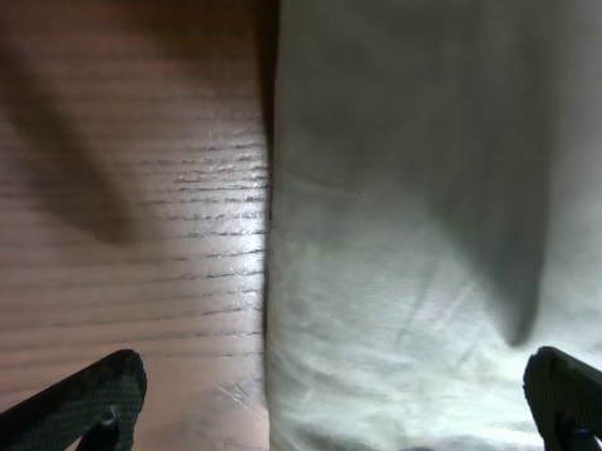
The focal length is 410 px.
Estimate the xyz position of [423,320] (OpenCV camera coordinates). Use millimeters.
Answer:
(46, 35, 148)

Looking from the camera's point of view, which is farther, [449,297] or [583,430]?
[449,297]

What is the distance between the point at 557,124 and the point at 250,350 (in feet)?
0.41

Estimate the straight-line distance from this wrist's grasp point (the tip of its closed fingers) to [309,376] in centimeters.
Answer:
6.4

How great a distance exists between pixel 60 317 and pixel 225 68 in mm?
89

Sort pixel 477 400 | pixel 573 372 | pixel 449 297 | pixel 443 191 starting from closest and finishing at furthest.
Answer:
1. pixel 573 372
2. pixel 443 191
3. pixel 449 297
4. pixel 477 400

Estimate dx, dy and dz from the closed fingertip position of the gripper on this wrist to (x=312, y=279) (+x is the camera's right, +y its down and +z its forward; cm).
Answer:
(-0.3, -1.6, 3.8)

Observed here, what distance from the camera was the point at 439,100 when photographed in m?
0.11

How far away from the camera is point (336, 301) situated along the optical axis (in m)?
0.14

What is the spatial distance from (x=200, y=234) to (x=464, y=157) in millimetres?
81

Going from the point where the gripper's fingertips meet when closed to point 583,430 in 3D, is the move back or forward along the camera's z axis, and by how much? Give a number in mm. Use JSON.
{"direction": "back", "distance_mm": 20}

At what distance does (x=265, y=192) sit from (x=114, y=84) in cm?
4.4

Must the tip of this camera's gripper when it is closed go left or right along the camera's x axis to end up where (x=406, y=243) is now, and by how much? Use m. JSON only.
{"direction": "right", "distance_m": 0.027}

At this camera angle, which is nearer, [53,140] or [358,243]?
[53,140]

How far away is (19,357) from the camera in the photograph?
5.20 inches

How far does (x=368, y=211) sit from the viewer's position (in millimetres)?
123

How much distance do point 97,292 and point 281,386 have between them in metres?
0.07

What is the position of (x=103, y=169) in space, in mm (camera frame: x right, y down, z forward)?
(-50, -14, 107)

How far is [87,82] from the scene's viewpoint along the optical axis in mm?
97

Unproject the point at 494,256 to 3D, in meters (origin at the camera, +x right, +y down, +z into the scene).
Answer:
(0.068, 0.011, 0.138)

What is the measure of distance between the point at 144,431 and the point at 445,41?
16.5cm

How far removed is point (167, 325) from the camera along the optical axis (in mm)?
134

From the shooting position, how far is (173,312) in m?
0.13

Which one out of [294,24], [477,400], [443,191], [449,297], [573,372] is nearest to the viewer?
[573,372]

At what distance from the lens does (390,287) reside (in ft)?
0.46

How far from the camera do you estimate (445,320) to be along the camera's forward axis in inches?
5.90

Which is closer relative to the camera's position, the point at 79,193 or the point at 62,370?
the point at 79,193
